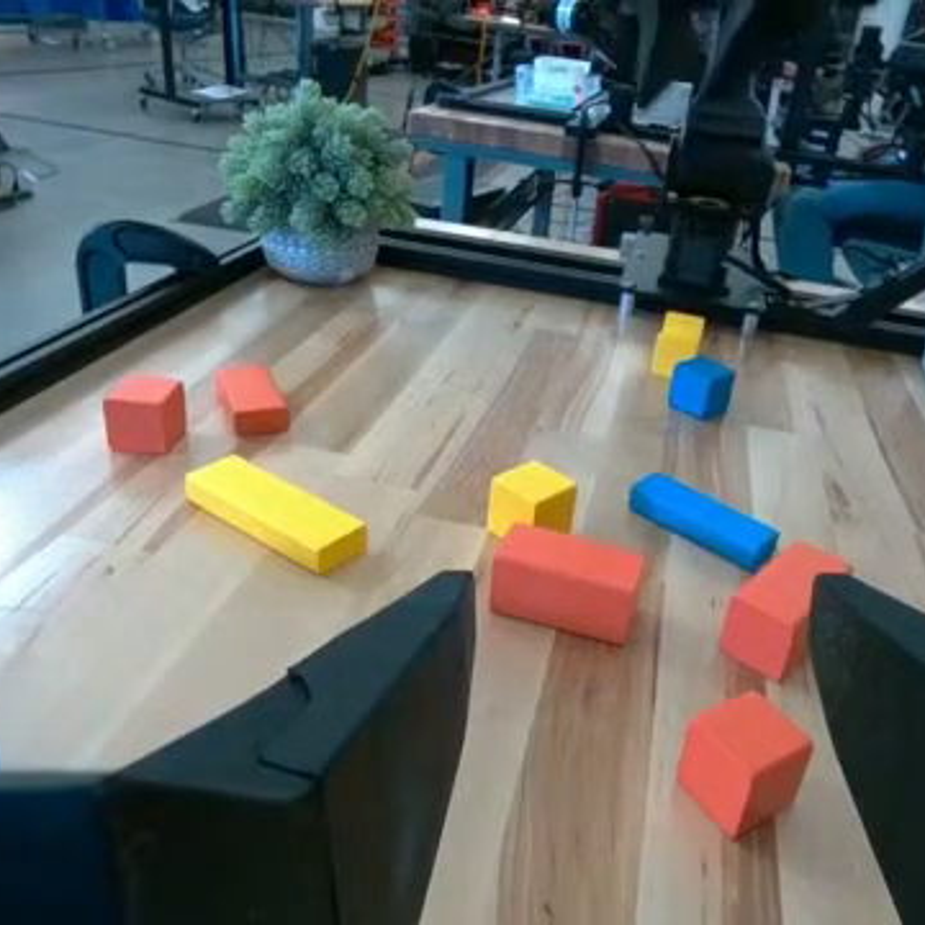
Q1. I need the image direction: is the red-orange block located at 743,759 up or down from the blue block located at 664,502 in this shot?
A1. Down.

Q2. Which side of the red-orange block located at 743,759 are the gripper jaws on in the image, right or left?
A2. Left.

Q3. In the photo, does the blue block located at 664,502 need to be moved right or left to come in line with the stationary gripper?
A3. Left.

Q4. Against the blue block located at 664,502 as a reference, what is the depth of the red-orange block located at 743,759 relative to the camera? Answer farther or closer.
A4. Closer.

